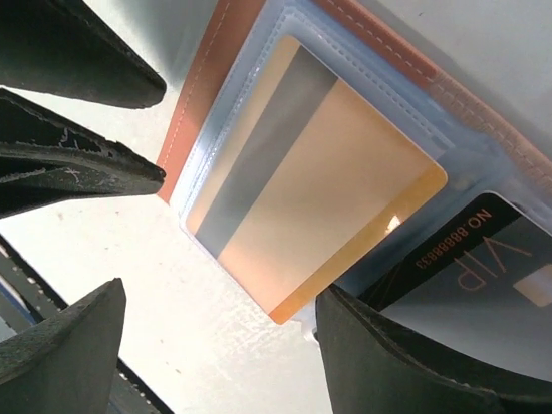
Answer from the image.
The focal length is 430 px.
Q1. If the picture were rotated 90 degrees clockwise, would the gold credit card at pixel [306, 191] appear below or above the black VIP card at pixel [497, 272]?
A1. above

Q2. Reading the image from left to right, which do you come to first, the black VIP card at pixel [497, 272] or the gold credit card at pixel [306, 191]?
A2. the gold credit card

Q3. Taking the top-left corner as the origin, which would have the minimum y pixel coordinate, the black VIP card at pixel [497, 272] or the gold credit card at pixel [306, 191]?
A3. the gold credit card

